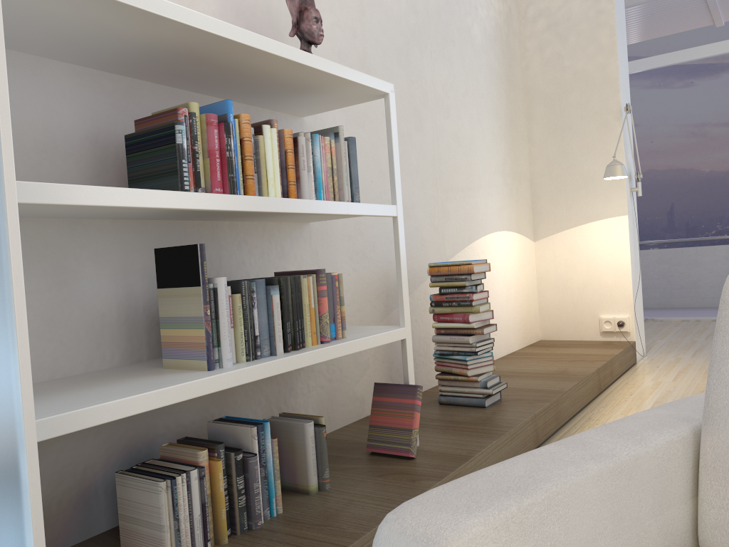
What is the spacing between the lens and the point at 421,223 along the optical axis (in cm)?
349

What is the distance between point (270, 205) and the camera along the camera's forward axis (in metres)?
1.80

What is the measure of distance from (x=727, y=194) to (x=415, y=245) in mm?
10330

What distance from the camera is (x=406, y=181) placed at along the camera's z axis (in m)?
3.38

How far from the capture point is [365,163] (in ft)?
10.0

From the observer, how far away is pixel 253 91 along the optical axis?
2227mm

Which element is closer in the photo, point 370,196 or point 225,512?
point 225,512

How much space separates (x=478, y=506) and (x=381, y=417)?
1.61 meters

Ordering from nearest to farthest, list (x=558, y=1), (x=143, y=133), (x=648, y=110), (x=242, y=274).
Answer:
(x=143, y=133)
(x=242, y=274)
(x=558, y=1)
(x=648, y=110)

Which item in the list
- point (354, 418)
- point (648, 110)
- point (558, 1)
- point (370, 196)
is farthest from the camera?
point (648, 110)

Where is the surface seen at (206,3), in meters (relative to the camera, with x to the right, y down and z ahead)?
(-0.56, -0.96, 2.25)

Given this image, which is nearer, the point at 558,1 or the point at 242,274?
the point at 242,274

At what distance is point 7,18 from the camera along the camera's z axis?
147 centimetres

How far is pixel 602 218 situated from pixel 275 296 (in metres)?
3.53

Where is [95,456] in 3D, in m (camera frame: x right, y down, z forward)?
(-0.77, 0.53, 1.82)

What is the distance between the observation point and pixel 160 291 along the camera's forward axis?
5.79 ft

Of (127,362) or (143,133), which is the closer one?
(143,133)

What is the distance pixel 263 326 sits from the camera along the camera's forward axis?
1.85m

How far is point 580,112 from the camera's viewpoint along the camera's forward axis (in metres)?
4.76

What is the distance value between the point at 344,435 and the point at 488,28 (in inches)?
123

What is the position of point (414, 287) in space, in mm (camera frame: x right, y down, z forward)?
(270, 75, 3394)

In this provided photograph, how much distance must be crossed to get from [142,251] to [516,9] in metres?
4.02

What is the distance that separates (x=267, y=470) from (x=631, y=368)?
340 centimetres
